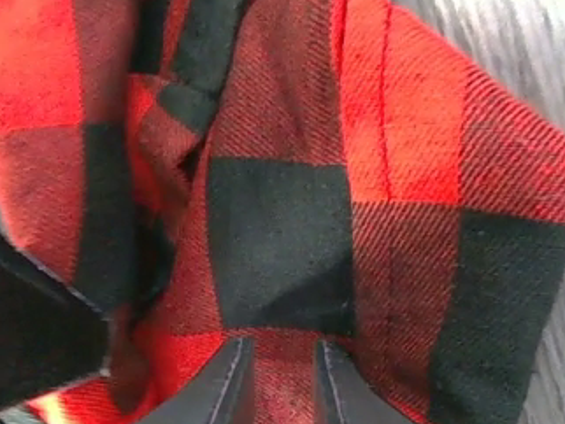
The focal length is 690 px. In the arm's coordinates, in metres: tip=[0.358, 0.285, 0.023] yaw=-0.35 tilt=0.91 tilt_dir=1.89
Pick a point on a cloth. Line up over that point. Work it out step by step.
Cloth: pixel (202, 121)
Going straight down, the gripper lands at: (279, 357)
Offset right in the picture ≈ -0.014 m
Offset up in the picture ≈ 0.050 m
Picture right, in the arm's axes = (cos(yaw), sin(yaw)) = (cos(-0.35), sin(-0.35)) = (0.939, -0.343)
Picture up, in the arm's axes = (-sin(yaw), cos(yaw)) = (0.343, 0.939)
Move = offset right × picture right + offset up × picture up = -0.014 × (0.939, -0.343) + 0.050 × (0.343, 0.939) = (0.004, 0.052) m
Goal = tip + move = (0.358, 0.285) + (0.004, 0.052) = (0.362, 0.337) m
Distance to move = √(0.004² + 0.052²) = 0.052 m
Lined up already (within 0.02 m)? 0.052 ≥ 0.02, so no
